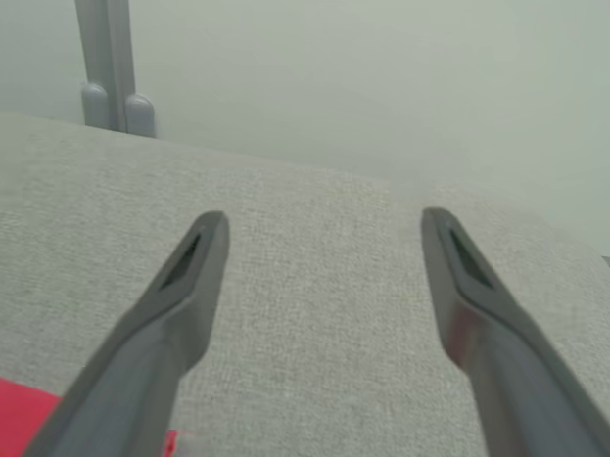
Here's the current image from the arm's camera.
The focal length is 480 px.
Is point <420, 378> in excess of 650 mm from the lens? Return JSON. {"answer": false}
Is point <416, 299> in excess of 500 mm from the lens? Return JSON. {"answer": false}
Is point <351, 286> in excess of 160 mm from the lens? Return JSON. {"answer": true}
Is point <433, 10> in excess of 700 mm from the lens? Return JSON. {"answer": false}
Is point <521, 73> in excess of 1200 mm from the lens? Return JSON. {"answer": false}
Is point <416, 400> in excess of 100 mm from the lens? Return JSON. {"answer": true}
